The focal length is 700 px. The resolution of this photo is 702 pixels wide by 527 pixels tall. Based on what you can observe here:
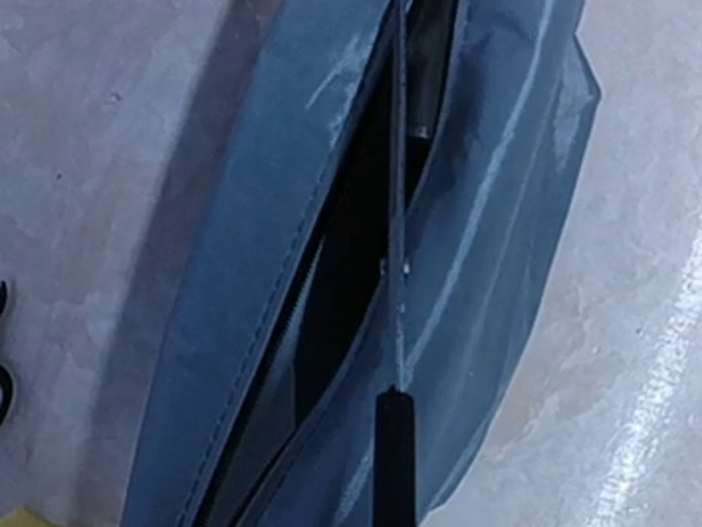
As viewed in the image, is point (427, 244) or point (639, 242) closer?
point (427, 244)

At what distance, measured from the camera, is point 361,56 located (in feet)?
0.463

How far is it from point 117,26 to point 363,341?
0.169 metres

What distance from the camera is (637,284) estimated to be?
219 millimetres

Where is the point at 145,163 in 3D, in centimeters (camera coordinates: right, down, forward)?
(-7.3, -3.5, 24.0)

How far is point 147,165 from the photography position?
0.240m

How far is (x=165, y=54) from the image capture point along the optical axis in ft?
0.779

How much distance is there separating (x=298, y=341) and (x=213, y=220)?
0.033m

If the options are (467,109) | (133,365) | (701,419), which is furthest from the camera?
(133,365)

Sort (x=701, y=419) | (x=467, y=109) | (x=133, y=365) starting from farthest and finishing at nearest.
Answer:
(x=133, y=365) > (x=701, y=419) > (x=467, y=109)

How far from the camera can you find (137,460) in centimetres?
15.0

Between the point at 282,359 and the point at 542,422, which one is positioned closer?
the point at 282,359

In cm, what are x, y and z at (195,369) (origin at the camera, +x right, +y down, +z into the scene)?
(-3.4, 2.3, 14.7)

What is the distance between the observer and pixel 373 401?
135 mm

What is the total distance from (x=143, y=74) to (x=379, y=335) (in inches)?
6.02

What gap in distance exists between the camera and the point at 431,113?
13.6 cm

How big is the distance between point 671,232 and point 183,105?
0.172 metres

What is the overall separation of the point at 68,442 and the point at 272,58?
0.177 metres

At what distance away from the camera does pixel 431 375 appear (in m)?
0.138

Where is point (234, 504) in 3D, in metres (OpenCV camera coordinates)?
(-0.025, 0.051, 0.143)

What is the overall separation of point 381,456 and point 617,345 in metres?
0.152

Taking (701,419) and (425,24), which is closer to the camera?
(425,24)

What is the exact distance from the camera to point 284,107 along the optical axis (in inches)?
5.80
